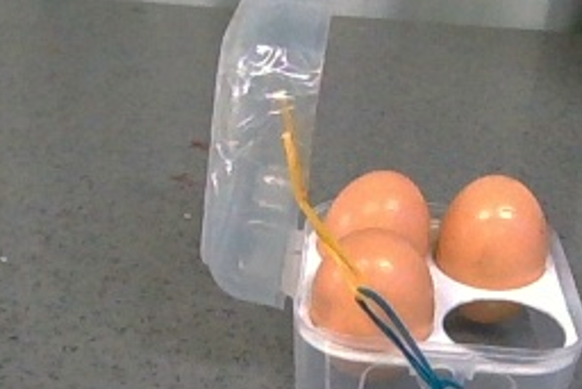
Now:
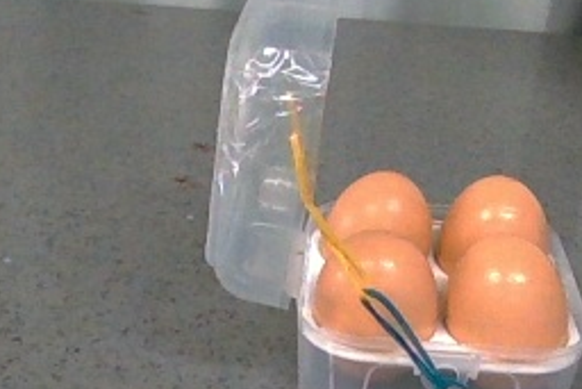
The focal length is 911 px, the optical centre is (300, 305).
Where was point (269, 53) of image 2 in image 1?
[262, 51]
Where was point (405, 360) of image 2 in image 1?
[401, 360]
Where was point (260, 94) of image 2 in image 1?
[252, 92]
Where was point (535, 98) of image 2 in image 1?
[534, 97]
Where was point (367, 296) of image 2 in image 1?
[362, 296]
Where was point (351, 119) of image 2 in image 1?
[349, 117]
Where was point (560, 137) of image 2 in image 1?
[559, 135]
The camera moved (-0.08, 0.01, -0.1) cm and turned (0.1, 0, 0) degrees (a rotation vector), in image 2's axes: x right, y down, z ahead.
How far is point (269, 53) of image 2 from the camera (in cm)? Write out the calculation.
In image 1: (262, 51)
Lens distortion: small
With the camera's turn undone = (262, 51) rotated by (-0.1, 0, 0) degrees = (262, 53)
Disparity in x = 262 − 269 = -7 px, too small to triangulate
Estimated depth ≈ 26.9 cm
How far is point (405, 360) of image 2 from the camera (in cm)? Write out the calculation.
In image 1: (401, 360)
Lens distortion: small
With the camera's turn undone = (401, 360) rotated by (-0.1, 0, 0) degrees = (401, 362)
Disparity in x = 401 − 405 = -4 px, too small to triangulate
Estimated depth ≈ 29.2 cm
